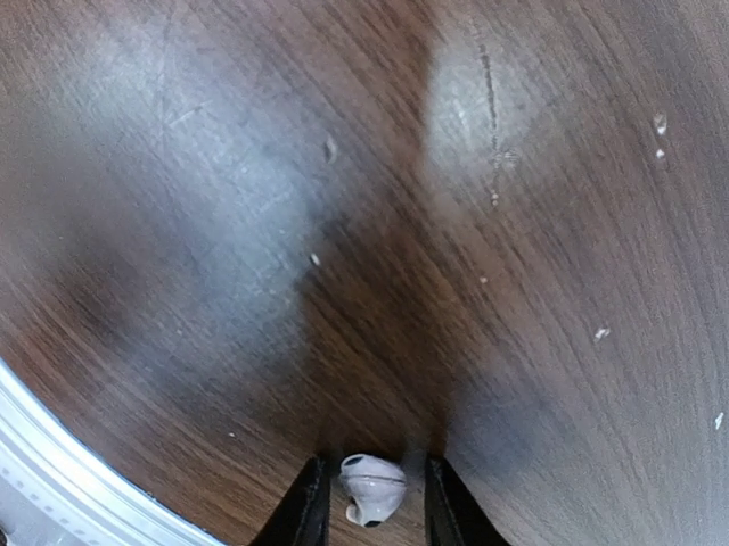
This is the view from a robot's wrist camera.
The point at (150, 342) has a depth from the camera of 7.8 cm.
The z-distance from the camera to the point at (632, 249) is 6.3 cm.
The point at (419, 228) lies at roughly 6.4 cm from the camera.
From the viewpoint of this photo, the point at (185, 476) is 10.1 cm away.
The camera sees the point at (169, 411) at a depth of 8.8 cm.
